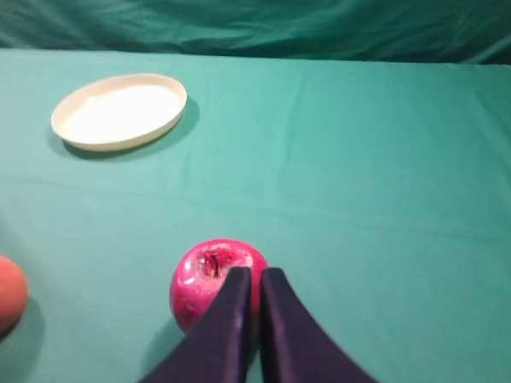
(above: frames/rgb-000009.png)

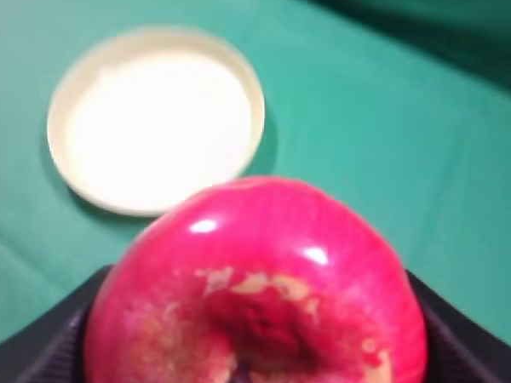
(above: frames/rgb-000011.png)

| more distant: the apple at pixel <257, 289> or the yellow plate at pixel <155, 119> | the yellow plate |
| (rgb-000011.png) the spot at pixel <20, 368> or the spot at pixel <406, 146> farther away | the spot at pixel <406, 146> |
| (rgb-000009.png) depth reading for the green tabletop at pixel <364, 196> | 17.6 inches |
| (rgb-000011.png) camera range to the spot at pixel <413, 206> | 14.0 inches |
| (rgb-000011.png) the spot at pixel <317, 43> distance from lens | 17.0 inches |
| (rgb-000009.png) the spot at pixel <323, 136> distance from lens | 20.8 inches |
